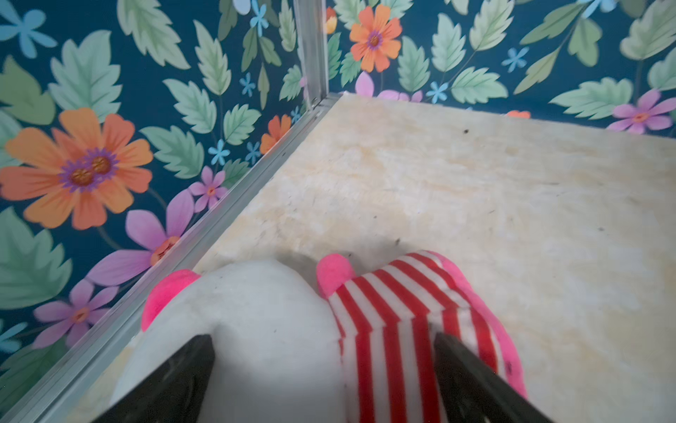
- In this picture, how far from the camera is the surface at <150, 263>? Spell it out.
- eleven inches
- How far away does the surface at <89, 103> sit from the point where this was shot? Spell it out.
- seven inches
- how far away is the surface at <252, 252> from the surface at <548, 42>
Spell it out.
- seventeen inches
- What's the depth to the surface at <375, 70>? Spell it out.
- sixteen inches
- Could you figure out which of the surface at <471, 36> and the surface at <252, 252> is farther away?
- the surface at <471, 36>
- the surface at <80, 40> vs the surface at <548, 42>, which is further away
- the surface at <548, 42>
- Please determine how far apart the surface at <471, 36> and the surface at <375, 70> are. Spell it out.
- six inches
